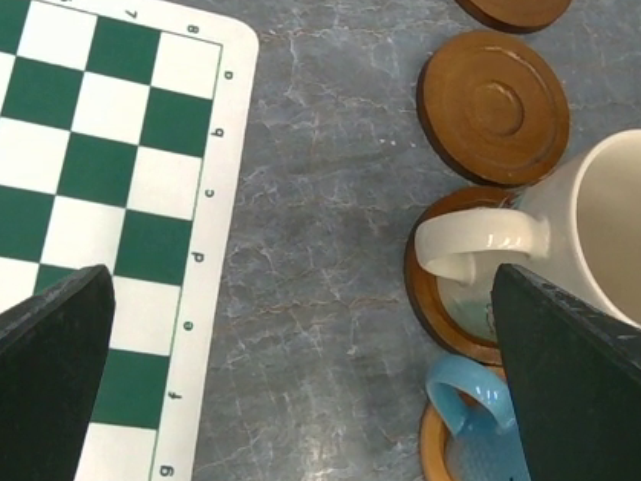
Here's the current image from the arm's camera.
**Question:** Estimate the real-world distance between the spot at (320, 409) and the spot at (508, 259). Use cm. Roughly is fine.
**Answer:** 14 cm

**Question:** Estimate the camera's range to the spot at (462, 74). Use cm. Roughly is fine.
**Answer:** 43 cm

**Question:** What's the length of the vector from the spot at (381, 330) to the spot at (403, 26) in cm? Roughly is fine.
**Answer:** 20 cm

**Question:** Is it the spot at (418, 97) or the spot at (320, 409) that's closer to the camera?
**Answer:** the spot at (320, 409)

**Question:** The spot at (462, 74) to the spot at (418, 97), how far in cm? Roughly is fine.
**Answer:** 4 cm

